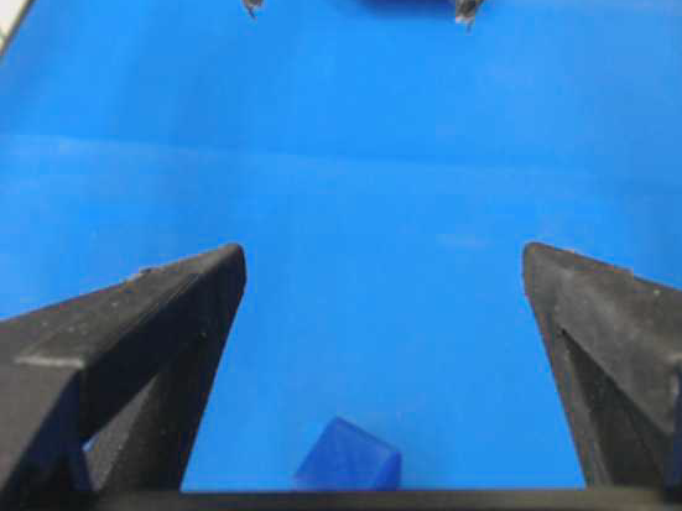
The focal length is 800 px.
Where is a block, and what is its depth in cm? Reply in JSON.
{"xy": [349, 458], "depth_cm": 35.9}
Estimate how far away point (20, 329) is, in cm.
9.9
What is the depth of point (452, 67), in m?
0.604
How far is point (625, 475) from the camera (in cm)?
11.5
